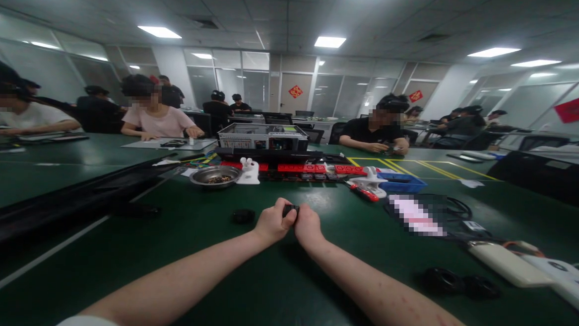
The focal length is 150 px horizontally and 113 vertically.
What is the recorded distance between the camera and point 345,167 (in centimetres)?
64.3

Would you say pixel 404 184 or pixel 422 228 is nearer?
pixel 422 228

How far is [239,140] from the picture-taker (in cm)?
70.8

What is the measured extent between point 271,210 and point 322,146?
1091 mm

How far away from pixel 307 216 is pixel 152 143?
117.1 centimetres

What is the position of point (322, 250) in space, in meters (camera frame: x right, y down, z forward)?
(0.052, 0.180, 0.231)

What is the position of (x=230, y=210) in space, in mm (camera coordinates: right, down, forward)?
(-170, 179, 427)

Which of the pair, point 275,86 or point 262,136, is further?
point 275,86

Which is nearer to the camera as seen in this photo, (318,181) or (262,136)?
(318,181)

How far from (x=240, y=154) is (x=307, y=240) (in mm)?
525

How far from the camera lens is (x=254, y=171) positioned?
0.578m

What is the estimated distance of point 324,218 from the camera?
415 mm

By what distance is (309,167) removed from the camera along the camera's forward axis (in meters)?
0.634

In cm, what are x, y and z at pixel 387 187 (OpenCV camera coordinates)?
(35.1, 11.7, 56.2)

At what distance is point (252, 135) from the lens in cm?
69.7

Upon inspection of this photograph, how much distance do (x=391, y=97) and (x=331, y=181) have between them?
110.2 centimetres

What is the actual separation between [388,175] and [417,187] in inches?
3.98

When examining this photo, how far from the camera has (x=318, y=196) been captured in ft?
1.670

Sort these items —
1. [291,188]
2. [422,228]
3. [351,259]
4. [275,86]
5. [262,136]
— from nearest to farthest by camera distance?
1. [351,259]
2. [422,228]
3. [291,188]
4. [262,136]
5. [275,86]

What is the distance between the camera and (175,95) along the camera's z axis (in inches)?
202.64

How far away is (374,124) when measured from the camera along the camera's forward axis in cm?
128.6

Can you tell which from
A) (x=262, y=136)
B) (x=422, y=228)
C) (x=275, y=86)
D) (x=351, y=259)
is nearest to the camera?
(x=351, y=259)

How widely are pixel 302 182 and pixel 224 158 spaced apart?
32.7 centimetres
